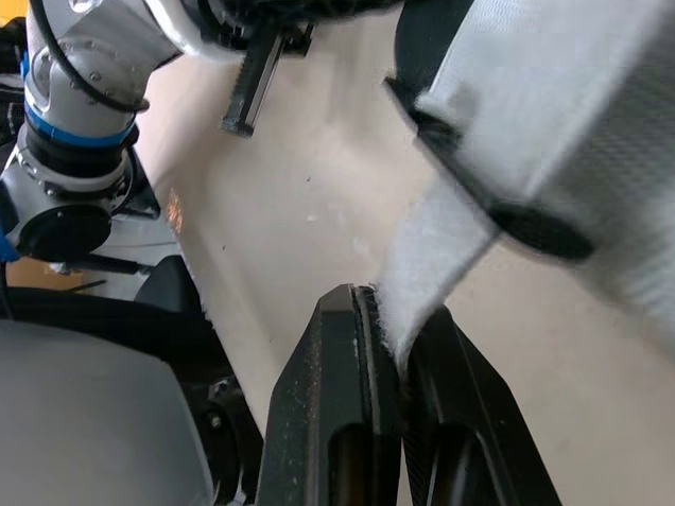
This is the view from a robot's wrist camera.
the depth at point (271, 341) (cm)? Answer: It's 20 centimetres away.
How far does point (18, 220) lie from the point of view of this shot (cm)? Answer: It's roughly 30 centimetres from the lens.
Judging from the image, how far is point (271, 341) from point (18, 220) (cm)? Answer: 23 centimetres
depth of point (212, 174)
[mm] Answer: Approximately 258 millimetres.
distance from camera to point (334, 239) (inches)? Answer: It's roughly 7 inches from the lens.
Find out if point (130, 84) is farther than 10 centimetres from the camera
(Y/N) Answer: Y.
